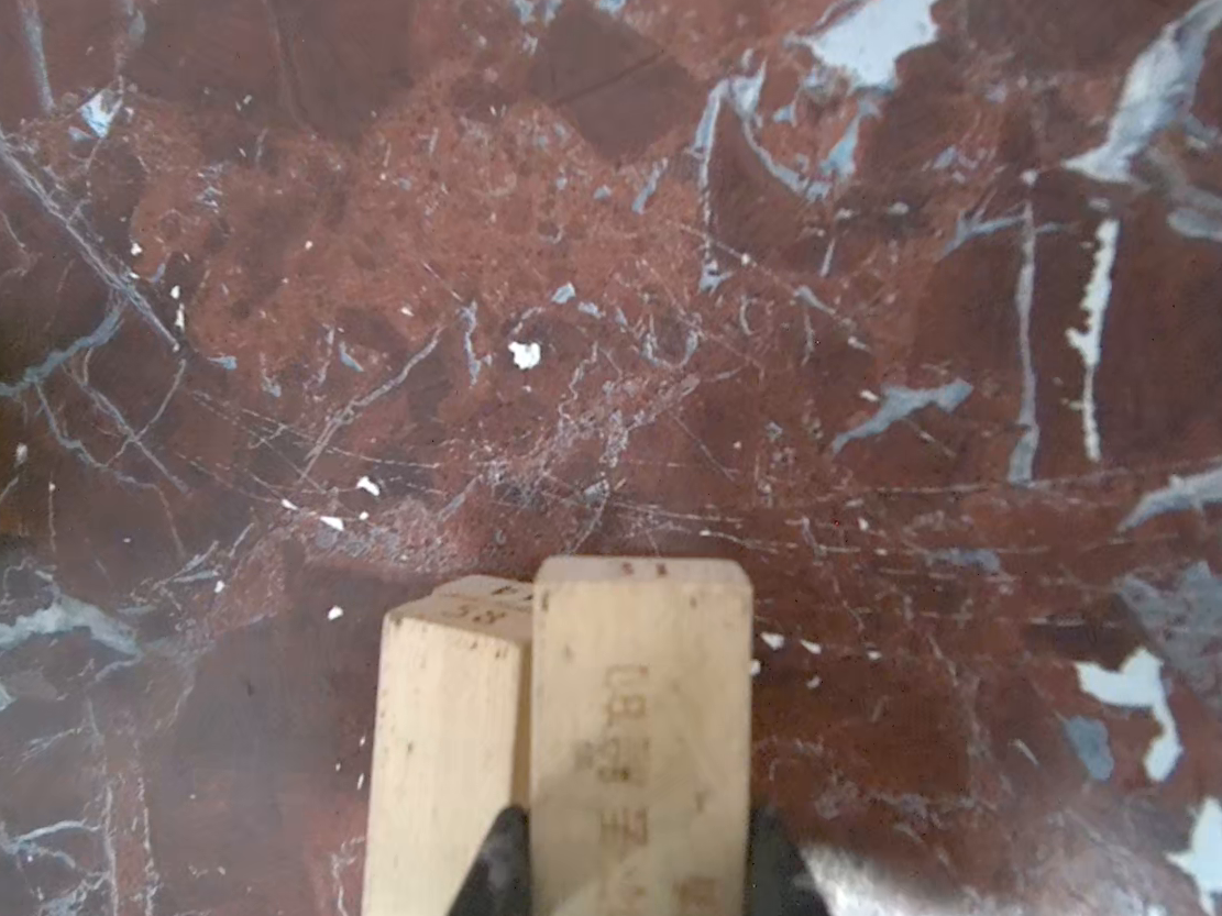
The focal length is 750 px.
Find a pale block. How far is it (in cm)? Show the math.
Position in the image: (643, 625)
Edges: (531, 814), (748, 814)
Span in pixels = 748 - 531 = 217 px
Actual span ≈ 2.4 cm
Distance from the camera = focal length × actual span / span in pixels = 750 × 2.4 / 217 = 8.3 cm
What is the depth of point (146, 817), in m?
0.169
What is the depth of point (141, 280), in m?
0.171
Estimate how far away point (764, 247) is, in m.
0.125
